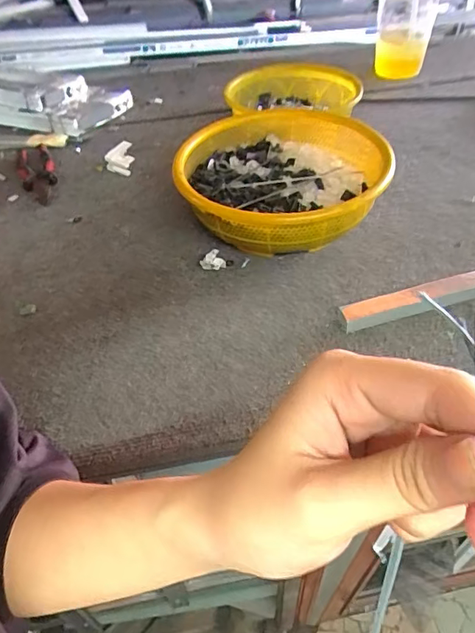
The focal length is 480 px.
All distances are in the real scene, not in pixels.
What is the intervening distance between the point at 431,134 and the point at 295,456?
69.9 centimetres

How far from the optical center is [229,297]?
0.485 meters

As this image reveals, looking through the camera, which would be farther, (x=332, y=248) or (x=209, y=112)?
(x=209, y=112)

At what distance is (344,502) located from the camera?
134 millimetres

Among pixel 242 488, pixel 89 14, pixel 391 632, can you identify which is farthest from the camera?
pixel 89 14

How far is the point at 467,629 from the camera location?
4.025ft

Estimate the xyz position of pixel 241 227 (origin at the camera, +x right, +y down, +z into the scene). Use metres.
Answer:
(0.004, -0.089, 0.475)

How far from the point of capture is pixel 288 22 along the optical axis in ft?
7.137

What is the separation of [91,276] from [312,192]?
0.866ft

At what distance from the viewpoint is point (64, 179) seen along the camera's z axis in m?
0.699

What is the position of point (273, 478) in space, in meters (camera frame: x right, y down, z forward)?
(0.011, 0.050, 0.147)

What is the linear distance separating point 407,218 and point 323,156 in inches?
4.99

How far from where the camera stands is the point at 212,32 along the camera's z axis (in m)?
1.733

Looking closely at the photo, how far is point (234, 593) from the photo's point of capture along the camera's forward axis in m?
0.998

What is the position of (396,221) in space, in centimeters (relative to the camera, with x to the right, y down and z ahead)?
(19.0, -11.4, 56.9)

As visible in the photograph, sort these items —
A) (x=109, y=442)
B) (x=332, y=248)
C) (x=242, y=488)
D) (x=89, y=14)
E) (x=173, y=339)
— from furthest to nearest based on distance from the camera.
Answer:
(x=89, y=14) → (x=332, y=248) → (x=173, y=339) → (x=109, y=442) → (x=242, y=488)

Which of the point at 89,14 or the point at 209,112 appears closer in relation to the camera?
the point at 209,112

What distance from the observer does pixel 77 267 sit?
546mm

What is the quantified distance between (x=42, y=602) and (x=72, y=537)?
0.189 ft

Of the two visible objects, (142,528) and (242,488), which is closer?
(242,488)

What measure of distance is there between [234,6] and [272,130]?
205.7cm

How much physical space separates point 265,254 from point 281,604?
74.4cm

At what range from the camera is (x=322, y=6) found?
197.4cm
